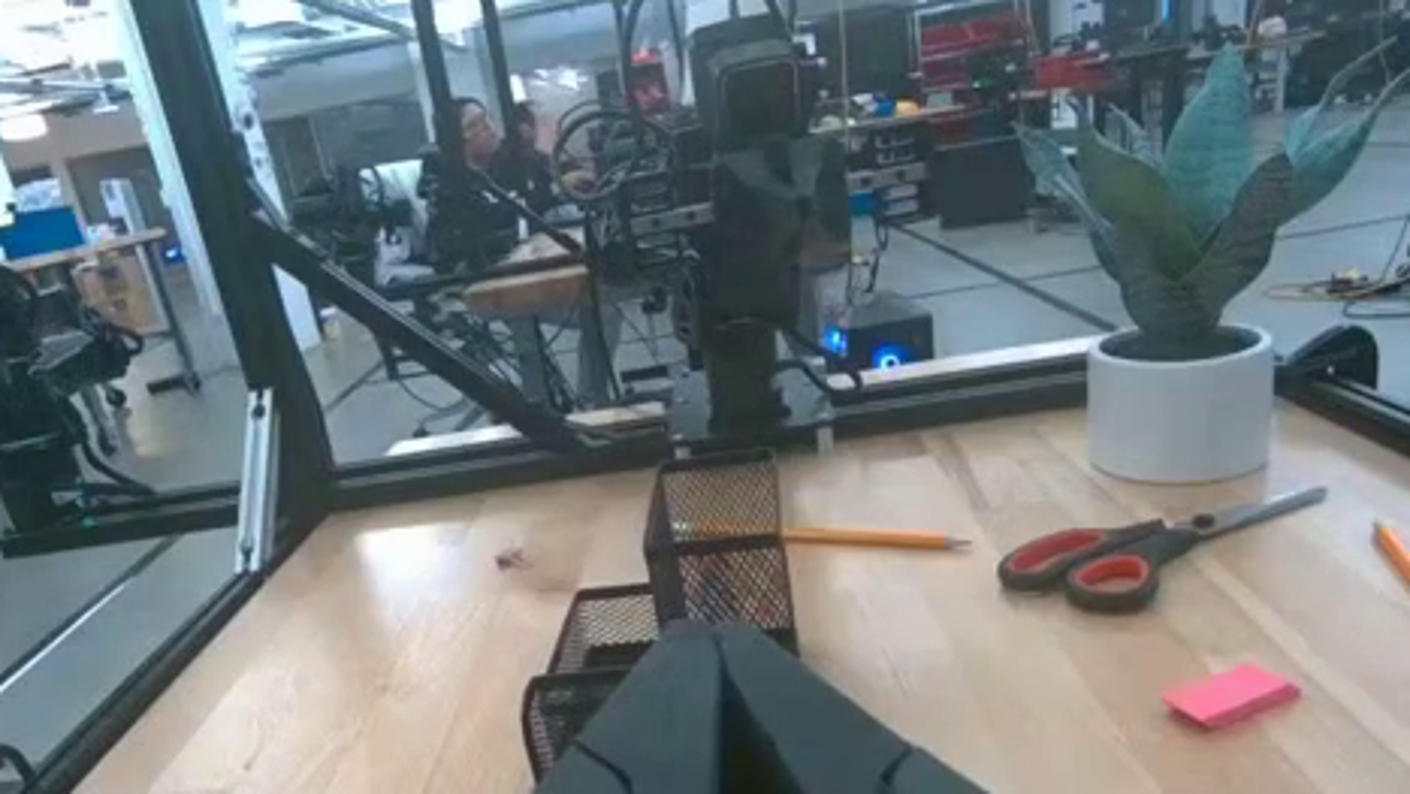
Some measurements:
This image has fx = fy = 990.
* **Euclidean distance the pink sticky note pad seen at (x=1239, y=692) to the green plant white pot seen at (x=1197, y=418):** 0.233 meters.
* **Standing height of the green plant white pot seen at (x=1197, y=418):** 0.067 meters.
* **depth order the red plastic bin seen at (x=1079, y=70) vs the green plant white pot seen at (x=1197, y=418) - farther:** The red plastic bin.
